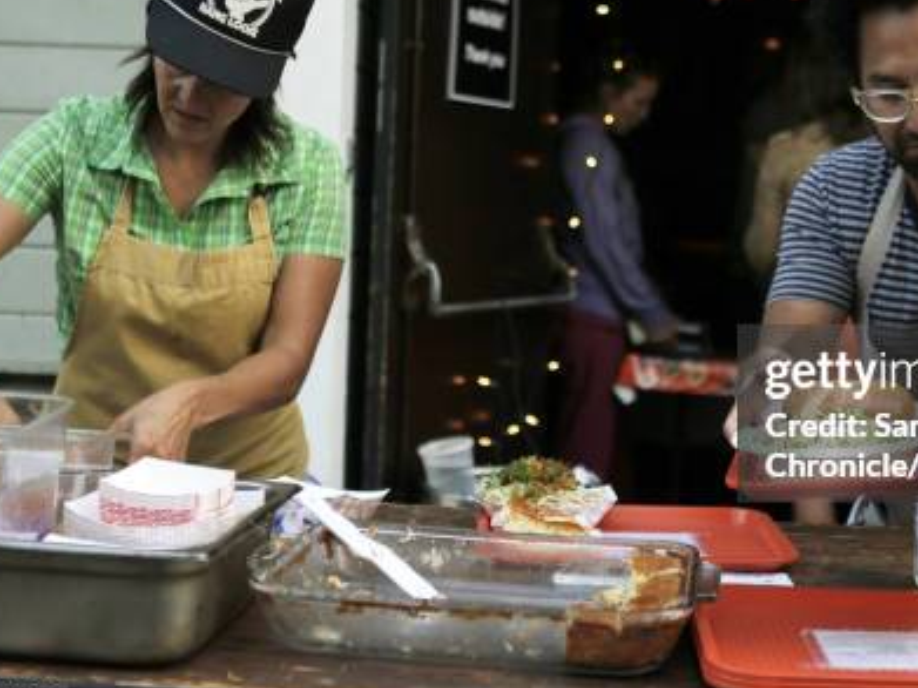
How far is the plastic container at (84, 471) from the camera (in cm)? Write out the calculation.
Edges: (71, 427), (61, 506)
Real span ≈ 10.6 cm
Span in pixels = √((71 − 61)² + (506 − 427)²) = 80 px
Focal length ≈ 1430 px
Depth = focal length × real span ÷ span in pixels = 1430 × 10.6 ÷ 80 = 189.5 cm
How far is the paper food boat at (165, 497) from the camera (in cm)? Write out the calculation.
Edges: (96, 490), (233, 494)
Real span ≈ 16.3 cm
Span in pixels = √((233 − 96)² + (494 − 490)²) = 137 px
Depth = focal length × real span ÷ span in pixels = 1430 × 16.3 ÷ 137 = 170.1 cm
